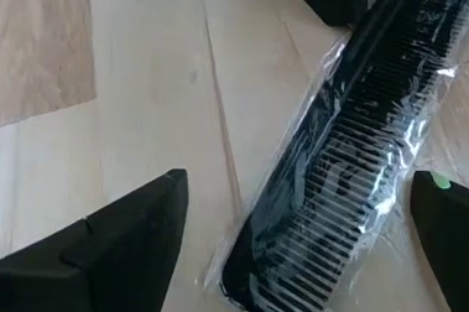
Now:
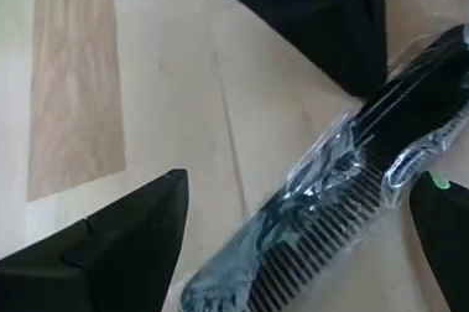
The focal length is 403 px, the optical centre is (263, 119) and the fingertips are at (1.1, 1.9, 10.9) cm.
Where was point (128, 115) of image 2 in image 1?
[99, 42]
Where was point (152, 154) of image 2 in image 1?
[126, 84]
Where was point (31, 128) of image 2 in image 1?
out of view
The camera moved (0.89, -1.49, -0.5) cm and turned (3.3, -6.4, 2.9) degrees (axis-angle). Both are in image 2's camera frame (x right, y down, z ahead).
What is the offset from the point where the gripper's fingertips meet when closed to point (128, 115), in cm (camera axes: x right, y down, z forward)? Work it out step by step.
Same point in image 1: (99, 42)
Lens distortion: small
Without the rotation = (99, 42) rotated by (-3.3, 6.4, -2.9) degrees = (148, 75)
Disparity in y = 75 - 115 = -40 px
Pixels from centre = 75 - 119 = -44 px
Depth = (focal length * move down - pixels from centre * move ahead) / disparity = (403 * (-1.49) - (-44) * (-0.5)) / (-40) = (-600.47 - 22) / (-40) = -622.47 / (-40) = 15.6 cm
Right of the camera = (x - centre x) * depth / focal length = (128 - 263) * 15.6 / 403 = -5.2 cm
Down from the camera = (y - centre y) * depth / focal length = (115 - 119) * 15.6 / 403 = -0.2 cm
Offset = (right, down, depth) - fingertips = (-5.2, -0.2, 15.6) - (1.1, 1.9, 10.9) = (-6.3, -2.1, 4.7) cm
Between the fingers? no
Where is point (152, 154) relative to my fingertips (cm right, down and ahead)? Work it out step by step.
Same point in image 1: (126, 84)
Lens distortion: small
Without the rotation = (126, 84) rotated by (-3.3, 6.4, -2.9) degrees = (174, 114)
Disparity in y = 114 - 154 = -40 px
Pixels from centre = 114 - 119 = -5 px
Depth = (focal length * move down - pixels from centre * move ahead) / disparity = (403 * (-1.49) - (-5) * (-0.5)) / (-40) = (-600.47 - 2.5) / (-40) = -602.97 / (-40) = 15.1 cm
Right of the camera = (x - centre x) * depth / focal length = (152 - 263) * 15.1 / 403 = -4.2 cm
Down from the camera = (y - centre y) * depth / focal length = (154 - 119) * 15.1 / 403 = 1.3 cm
Offset = (right, down, depth) - fingertips = (-4.2, 1.3, 15.1) - (1.1, 1.9, 10.9) = (-5.3, -0.6, 4.2) cm
Between the fingers? no
